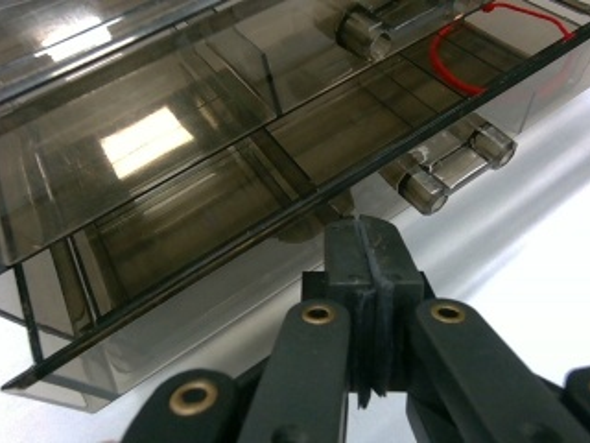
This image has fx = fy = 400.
The camera is separated from the surface at (201, 72) by 0.08 m.
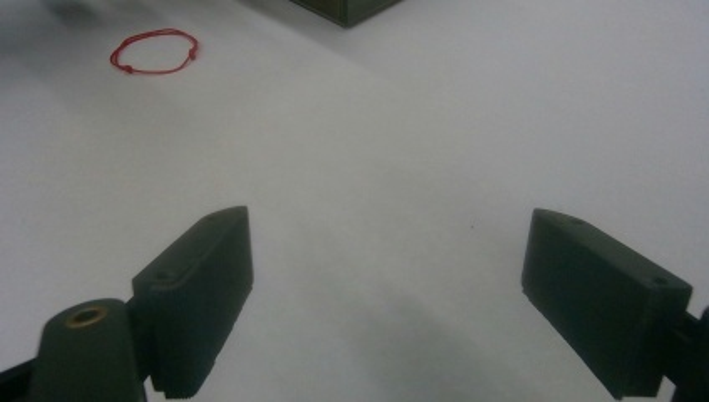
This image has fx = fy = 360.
The camera is separated from the surface at (224, 260) by 0.08 m.
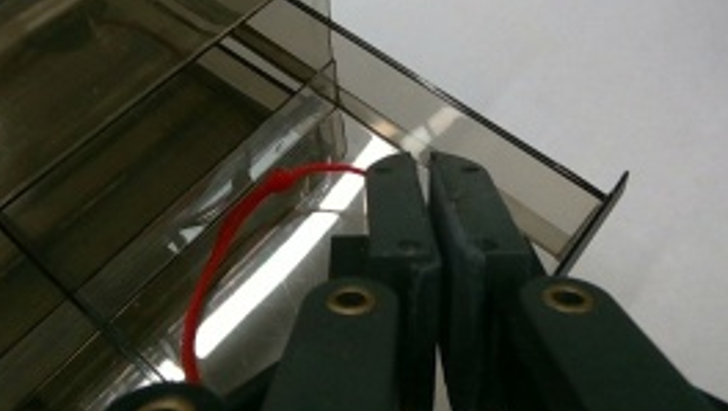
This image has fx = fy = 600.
The camera is separated from the surface at (508, 393) by 0.08 m.
